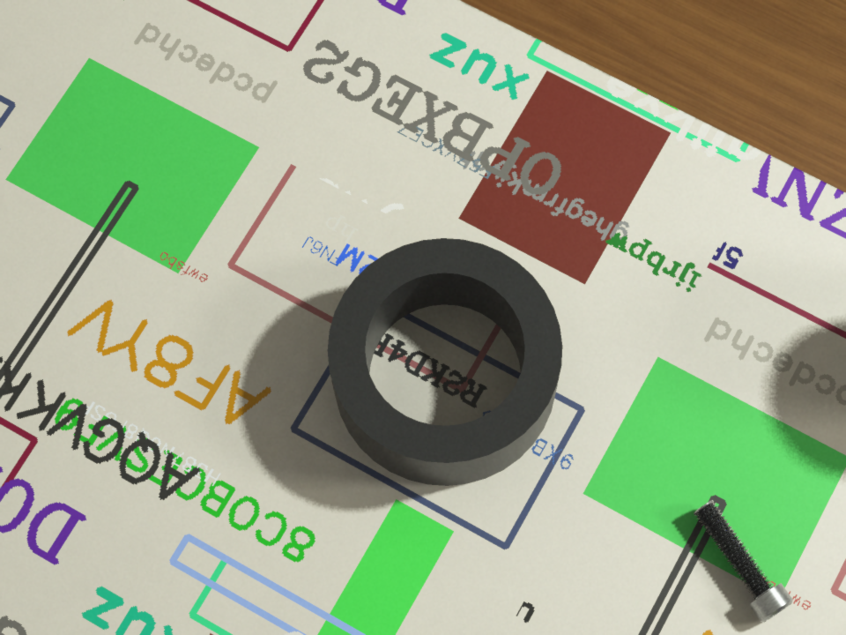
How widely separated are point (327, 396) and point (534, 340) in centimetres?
11.3

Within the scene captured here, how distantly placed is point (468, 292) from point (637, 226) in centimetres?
10.1

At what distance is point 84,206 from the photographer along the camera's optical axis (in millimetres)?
923

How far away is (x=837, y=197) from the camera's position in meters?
0.92

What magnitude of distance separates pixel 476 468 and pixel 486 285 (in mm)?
88

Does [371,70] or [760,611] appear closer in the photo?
[760,611]

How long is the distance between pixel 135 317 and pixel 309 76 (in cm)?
15.9

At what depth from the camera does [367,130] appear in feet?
3.07

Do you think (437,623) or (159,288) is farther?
(159,288)

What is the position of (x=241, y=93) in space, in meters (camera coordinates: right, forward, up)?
(-0.096, 0.942, 0.119)

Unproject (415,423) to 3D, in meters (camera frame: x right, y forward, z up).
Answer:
(-0.004, 0.835, -0.050)

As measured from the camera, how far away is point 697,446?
2.884 feet

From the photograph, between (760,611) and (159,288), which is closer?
(760,611)

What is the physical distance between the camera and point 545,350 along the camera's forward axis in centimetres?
84.5

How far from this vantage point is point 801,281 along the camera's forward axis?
2.970 ft

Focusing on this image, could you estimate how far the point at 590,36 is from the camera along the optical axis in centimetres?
190.0

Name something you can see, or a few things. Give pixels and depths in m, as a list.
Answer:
- bolt (744, 564): 0.848 m

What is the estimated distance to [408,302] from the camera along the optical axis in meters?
0.89
